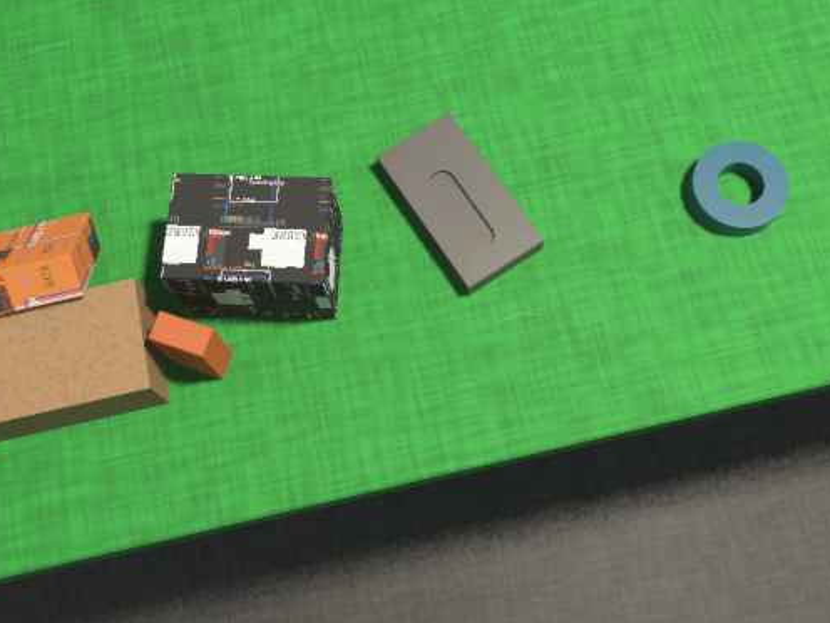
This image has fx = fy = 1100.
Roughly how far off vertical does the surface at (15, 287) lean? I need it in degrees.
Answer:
49 deg.
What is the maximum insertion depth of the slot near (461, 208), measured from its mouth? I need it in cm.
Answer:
0.4 cm.
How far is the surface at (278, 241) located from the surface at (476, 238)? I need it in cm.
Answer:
14.8 cm.
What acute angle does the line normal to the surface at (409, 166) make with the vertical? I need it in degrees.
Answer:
0 deg.
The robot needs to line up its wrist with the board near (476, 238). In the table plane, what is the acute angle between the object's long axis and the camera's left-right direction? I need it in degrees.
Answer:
57 deg.
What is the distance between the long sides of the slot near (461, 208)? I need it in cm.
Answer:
1.9 cm.
